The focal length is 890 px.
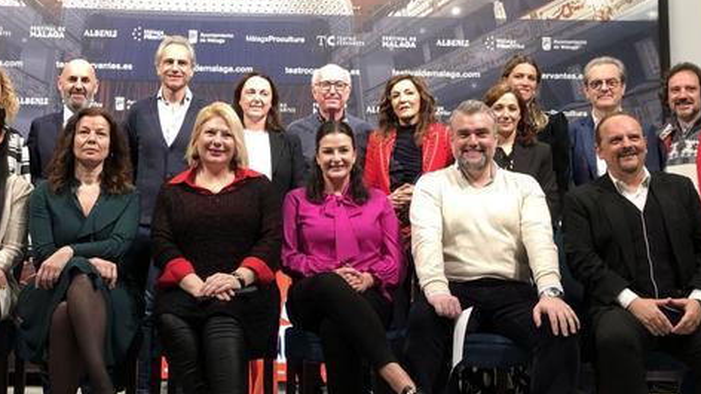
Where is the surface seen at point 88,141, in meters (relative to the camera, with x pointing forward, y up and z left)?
(3.04, 0.19, 0.92)

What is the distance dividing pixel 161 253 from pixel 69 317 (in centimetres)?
37

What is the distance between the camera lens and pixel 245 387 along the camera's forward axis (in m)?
2.79

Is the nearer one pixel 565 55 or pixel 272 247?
pixel 272 247

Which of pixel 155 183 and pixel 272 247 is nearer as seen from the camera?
pixel 272 247

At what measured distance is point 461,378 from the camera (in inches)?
147

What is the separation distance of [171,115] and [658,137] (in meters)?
2.09

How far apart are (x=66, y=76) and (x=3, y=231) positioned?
98 centimetres

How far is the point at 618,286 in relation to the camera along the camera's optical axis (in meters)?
3.03

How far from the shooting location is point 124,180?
3128mm

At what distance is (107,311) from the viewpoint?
9.42 ft

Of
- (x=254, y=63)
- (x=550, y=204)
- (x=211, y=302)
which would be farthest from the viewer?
(x=254, y=63)

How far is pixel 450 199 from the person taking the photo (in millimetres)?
3097

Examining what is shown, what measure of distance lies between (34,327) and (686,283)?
7.16 ft

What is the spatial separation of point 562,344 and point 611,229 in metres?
0.50

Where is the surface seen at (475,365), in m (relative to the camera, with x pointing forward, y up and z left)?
(3.00, -0.55, -0.41)

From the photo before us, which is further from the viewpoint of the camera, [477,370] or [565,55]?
[565,55]

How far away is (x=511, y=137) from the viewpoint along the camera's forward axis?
3520 millimetres

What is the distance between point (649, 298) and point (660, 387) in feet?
7.36

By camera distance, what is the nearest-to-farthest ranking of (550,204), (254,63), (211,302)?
(211,302) < (550,204) < (254,63)

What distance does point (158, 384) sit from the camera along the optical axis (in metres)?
2.98

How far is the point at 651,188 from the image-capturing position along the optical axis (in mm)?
3195

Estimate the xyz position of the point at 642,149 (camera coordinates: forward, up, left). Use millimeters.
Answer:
(3152, 166, -990)
